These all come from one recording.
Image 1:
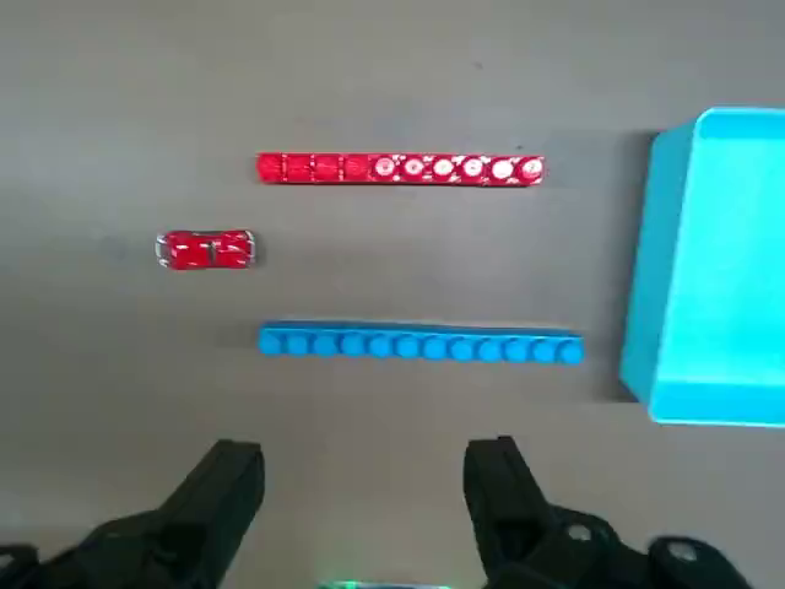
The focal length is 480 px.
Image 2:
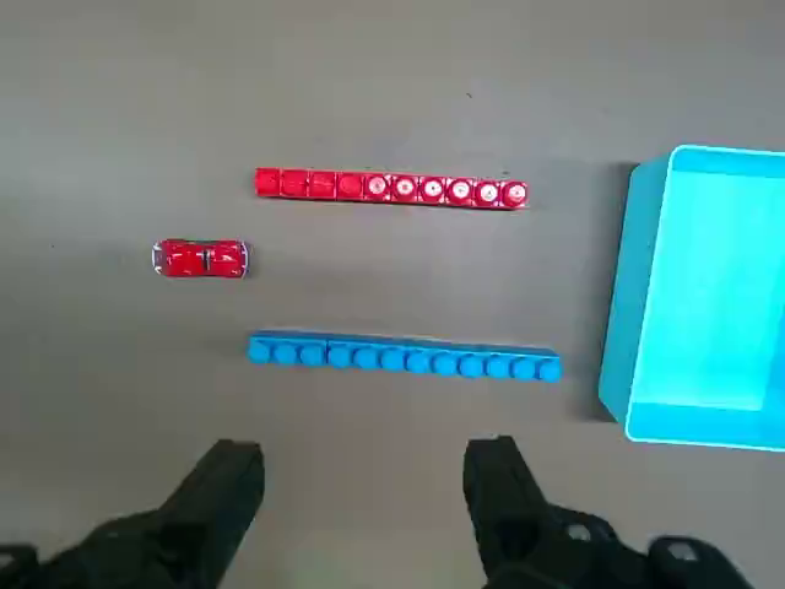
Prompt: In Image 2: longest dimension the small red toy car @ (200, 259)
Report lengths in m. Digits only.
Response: 0.121

